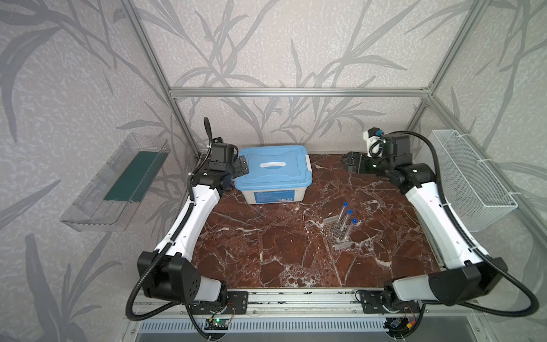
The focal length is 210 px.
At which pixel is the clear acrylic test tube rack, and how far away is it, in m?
(341, 239), 0.899 m
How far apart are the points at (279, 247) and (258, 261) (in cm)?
9.9
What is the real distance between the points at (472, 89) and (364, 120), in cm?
44.1
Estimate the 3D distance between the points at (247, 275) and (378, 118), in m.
0.980
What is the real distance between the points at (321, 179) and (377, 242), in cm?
39.8
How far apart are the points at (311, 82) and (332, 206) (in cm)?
58.8
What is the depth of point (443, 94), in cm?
92.0
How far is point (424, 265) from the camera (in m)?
0.843
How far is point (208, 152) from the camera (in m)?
0.603
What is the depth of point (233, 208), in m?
1.011
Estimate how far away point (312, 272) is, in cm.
82.3
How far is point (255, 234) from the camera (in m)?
0.923
